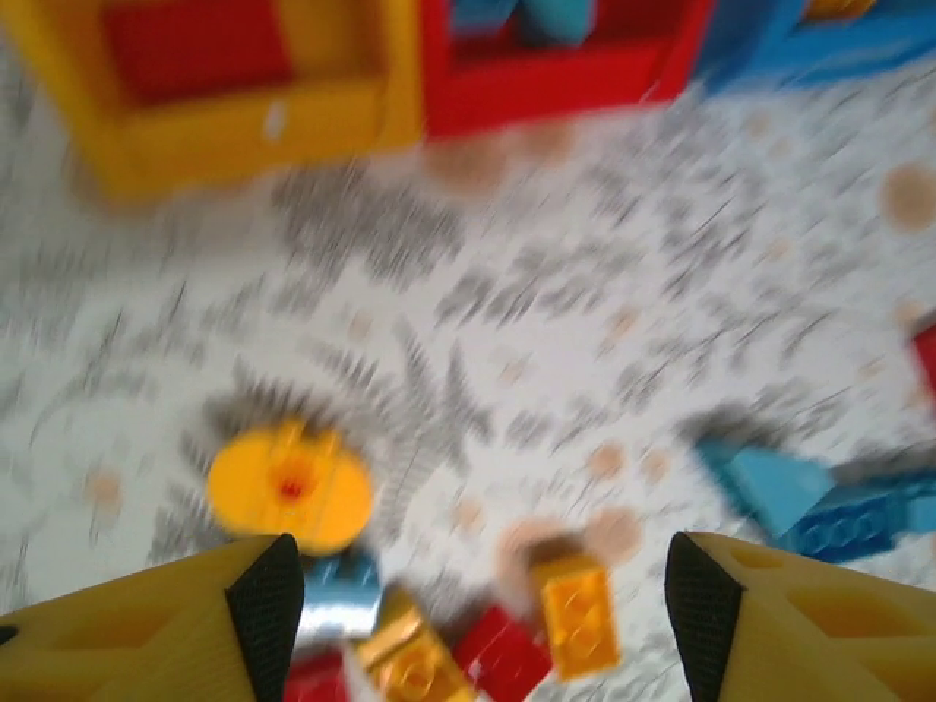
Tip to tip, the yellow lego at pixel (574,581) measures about 5 centimetres.
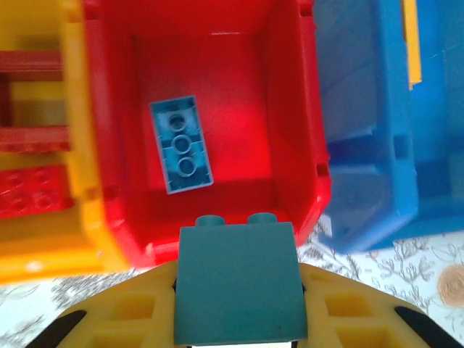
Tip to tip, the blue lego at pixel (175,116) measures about 6 centimetres.
